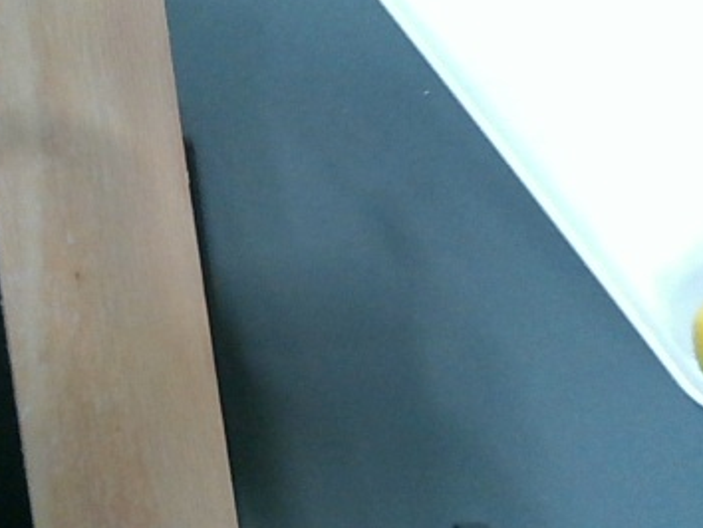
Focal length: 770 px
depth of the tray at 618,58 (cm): 32.2
